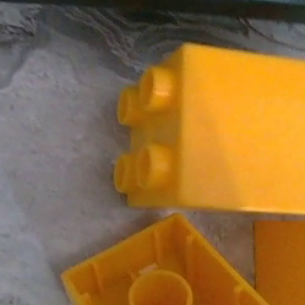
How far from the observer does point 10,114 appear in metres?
0.112

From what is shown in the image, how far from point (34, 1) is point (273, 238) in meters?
0.079

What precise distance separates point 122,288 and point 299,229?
0.142 feet

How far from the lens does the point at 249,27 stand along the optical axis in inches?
5.46

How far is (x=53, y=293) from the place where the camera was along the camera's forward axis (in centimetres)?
11.1

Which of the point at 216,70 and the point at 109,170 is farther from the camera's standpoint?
the point at 109,170

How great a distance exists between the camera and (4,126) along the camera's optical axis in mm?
111

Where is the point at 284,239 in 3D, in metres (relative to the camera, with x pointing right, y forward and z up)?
(0.031, 0.119, -0.021)

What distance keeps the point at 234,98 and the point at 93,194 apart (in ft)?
0.136

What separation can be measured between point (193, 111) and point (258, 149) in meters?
0.015

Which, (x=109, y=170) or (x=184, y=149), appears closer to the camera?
(x=184, y=149)

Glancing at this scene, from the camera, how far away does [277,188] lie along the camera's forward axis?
3.88 inches

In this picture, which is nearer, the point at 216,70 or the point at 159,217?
the point at 216,70

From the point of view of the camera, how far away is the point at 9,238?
0.356ft

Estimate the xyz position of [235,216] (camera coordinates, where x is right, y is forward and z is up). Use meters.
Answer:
(0.021, 0.130, -0.017)

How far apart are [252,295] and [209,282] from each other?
12 millimetres

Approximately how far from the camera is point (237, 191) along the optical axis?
95mm

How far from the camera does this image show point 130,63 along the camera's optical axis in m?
0.125

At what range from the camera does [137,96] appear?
10.8 centimetres

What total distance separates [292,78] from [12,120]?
6.2 centimetres

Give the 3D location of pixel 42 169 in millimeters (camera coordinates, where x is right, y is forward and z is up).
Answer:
(-26, 113, -4)
